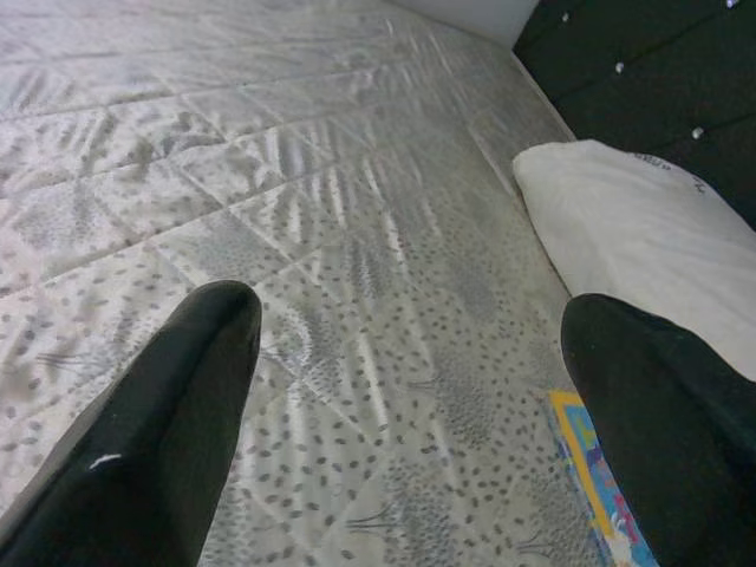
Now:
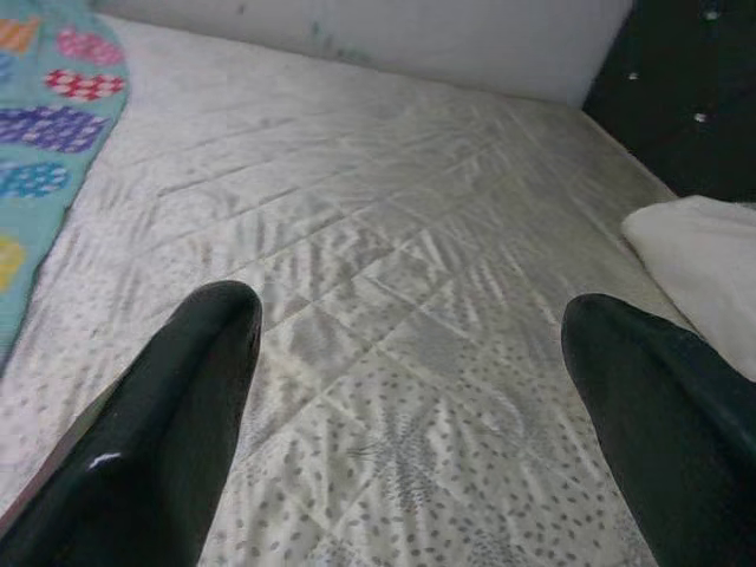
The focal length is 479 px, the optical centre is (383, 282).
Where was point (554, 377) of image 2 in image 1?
[373, 305]
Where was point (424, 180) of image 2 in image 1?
[296, 78]
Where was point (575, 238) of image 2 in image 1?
[458, 169]
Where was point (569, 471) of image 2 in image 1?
[350, 409]
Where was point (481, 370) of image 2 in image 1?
[279, 285]
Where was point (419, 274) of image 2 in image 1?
[242, 172]
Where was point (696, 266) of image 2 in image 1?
[572, 211]
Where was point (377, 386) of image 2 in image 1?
[124, 285]
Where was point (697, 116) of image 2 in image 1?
[618, 66]
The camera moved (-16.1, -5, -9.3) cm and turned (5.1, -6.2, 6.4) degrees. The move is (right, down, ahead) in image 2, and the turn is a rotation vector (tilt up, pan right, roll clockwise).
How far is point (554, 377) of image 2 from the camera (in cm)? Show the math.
Match in image 1: (373, 305)
Lens distortion: small
With the camera's turn undone = (373, 305) rotated by (-5.1, 6.2, -6.4) degrees = (430, 346)
Disparity in x = 430 − 554 = -124 px
Pixels from centre = 430 − 383 = 47 px
Depth = (focal length × move right − pixels from centre × move ahead) ÷ disparity = (479 × (-16.1) − 47 × (-9.3)) ÷ (-124) = (-7711.9 − (-437.1)) ÷ (-124) = -7274.8 ÷ (-124) = 58.7 cm
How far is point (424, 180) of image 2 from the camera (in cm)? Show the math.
Match in image 1: (296, 78)
Lens distortion: small
With the camera's turn undone = (296, 78) rotated by (-5.1, 6.2, -6.4) degrees = (332, 137)
Disparity in x = 332 − 424 = -92 px
Pixels from centre = 332 − 383 = -51 px
Depth = (focal length × move right − pixels from centre × move ahead) ÷ disparity = (479 × (-16.1) − (-51) × (-9.3)) ÷ (-92) = (-7711.9 − 474.3) ÷ (-92) = -8186.2 ÷ (-92) = 89.0 cm
